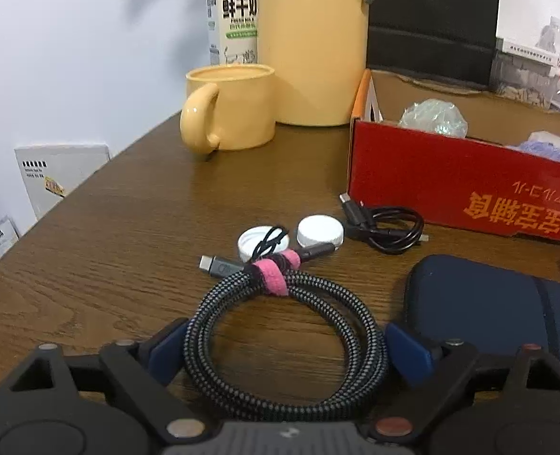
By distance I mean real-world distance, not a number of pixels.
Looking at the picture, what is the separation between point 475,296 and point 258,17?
1.270 ft

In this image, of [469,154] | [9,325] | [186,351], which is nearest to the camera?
[186,351]

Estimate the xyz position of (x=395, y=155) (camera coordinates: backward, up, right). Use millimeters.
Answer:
(-220, 47, 75)

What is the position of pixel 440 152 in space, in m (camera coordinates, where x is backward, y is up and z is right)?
(-0.209, 0.049, 0.103)

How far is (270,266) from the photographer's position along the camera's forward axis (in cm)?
17.1

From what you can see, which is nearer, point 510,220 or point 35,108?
point 510,220

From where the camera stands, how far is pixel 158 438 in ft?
0.186

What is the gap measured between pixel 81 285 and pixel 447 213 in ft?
0.822

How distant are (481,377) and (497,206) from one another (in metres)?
0.178

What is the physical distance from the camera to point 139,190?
295 millimetres

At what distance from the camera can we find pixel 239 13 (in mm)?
442

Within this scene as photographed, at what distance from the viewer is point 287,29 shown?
35.7 centimetres

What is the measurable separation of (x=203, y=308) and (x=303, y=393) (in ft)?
0.185

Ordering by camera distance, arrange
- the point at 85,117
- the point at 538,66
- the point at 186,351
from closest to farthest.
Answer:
1. the point at 186,351
2. the point at 538,66
3. the point at 85,117

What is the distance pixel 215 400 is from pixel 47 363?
0.063 meters

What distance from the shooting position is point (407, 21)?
0.451 metres

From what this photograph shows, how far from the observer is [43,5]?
62.6 cm

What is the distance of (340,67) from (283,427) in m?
0.393

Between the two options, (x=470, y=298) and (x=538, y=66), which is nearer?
(x=470, y=298)

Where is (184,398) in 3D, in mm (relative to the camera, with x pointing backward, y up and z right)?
(-134, -72, -41)

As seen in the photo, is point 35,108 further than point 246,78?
Yes

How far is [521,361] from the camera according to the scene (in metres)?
0.077

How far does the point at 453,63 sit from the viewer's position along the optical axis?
46.1 cm
